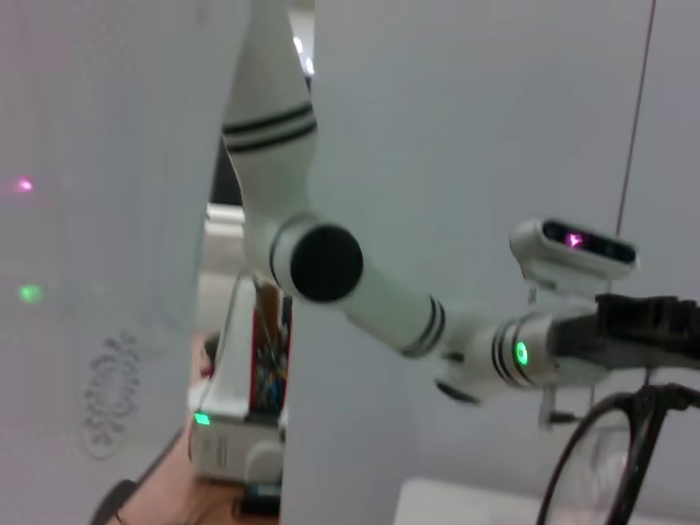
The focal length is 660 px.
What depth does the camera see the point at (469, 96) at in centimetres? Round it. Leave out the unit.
75

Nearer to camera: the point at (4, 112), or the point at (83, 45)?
point at (4, 112)

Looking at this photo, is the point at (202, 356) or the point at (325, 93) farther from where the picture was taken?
point at (202, 356)

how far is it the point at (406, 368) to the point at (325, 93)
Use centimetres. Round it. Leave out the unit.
35

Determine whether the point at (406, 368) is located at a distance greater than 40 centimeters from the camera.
Yes.

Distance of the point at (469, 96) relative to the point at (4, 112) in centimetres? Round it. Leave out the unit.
65

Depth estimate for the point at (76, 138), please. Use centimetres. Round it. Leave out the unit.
19

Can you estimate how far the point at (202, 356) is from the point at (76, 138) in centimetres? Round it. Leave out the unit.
200

